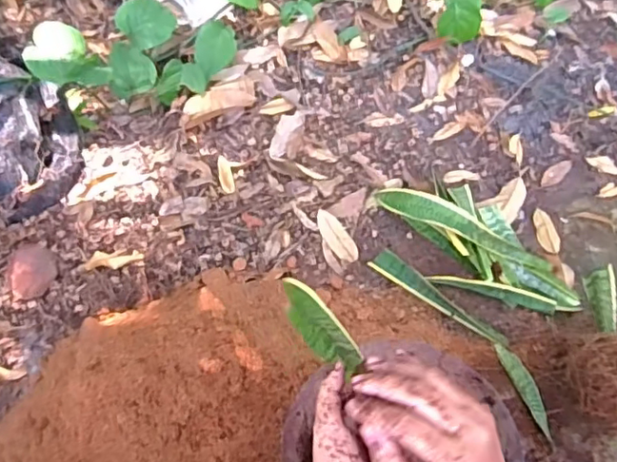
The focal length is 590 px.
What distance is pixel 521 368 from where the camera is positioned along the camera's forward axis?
909mm

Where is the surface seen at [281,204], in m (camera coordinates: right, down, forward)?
(-0.052, -0.050, 1.131)

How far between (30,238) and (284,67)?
0.63 meters

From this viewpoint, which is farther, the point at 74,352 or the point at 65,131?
the point at 65,131

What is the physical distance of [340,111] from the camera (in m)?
1.23

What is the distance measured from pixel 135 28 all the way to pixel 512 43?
78.5 cm

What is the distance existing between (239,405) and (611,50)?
3.484ft

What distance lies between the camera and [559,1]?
4.373 feet

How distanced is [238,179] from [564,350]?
647mm

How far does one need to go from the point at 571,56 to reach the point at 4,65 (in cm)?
112.8

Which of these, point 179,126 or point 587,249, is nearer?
point 587,249

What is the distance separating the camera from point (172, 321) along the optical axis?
0.90 m

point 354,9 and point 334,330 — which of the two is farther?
point 354,9

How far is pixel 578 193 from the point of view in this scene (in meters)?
1.13

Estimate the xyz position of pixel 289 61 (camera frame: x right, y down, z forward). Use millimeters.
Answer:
(-41, -372, 1291)

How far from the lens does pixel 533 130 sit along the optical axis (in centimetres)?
118.6

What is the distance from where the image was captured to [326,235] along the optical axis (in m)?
1.10

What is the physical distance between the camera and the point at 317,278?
1.04 m

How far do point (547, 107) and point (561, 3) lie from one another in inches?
12.06

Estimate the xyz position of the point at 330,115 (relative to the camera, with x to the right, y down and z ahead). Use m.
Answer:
(0.045, -0.238, 1.218)

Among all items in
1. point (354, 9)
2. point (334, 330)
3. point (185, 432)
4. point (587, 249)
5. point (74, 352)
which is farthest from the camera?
point (354, 9)

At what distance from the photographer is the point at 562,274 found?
1.00 metres

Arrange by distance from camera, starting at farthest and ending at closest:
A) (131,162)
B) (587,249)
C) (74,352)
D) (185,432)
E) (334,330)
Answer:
(131,162), (587,249), (74,352), (185,432), (334,330)
